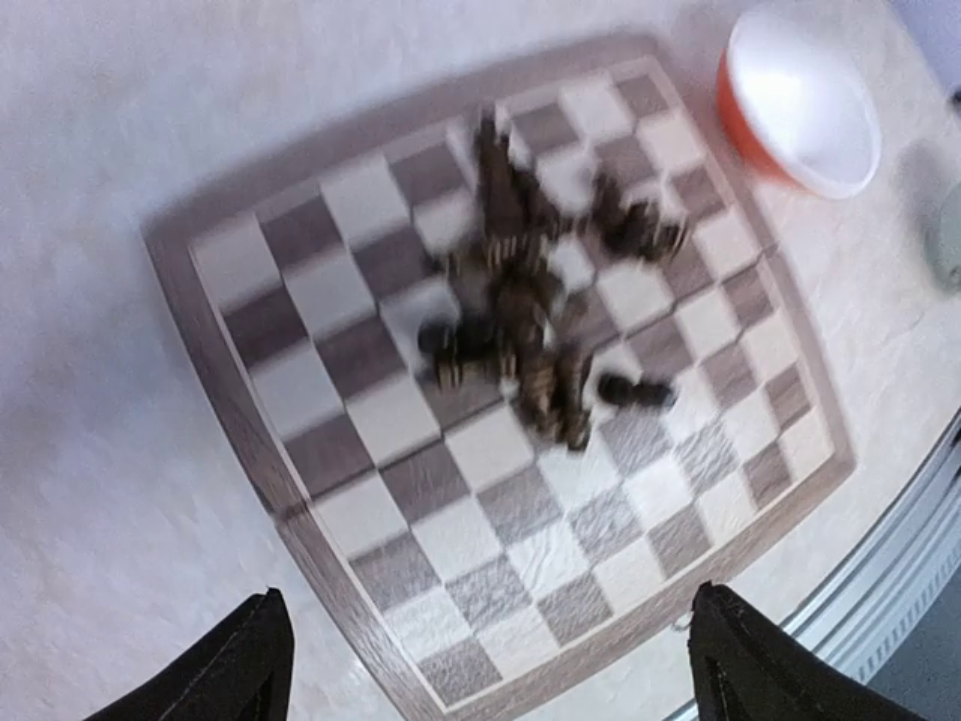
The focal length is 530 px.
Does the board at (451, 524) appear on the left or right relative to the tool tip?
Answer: left
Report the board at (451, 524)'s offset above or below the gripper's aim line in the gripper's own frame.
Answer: down by 2.8 inches
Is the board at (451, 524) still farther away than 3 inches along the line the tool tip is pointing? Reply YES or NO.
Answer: YES
